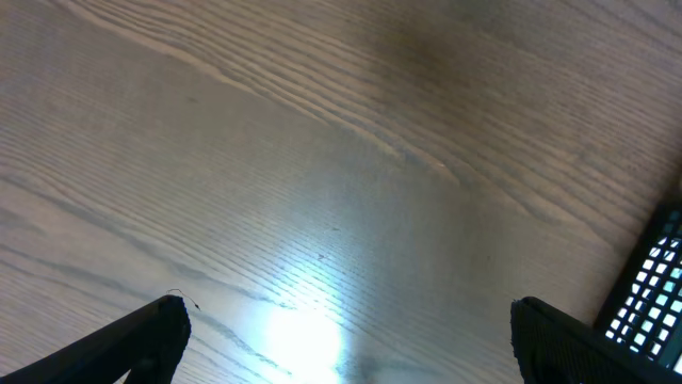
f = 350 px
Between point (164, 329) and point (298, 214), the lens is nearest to point (164, 329).
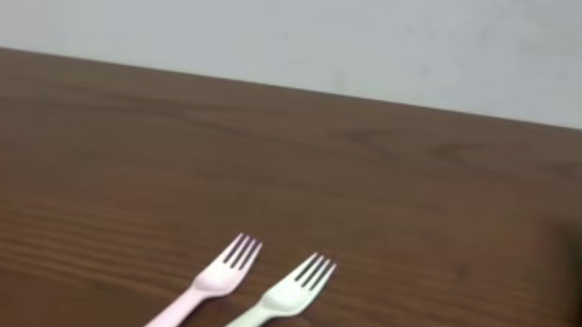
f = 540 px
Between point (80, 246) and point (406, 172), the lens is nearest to point (80, 246).
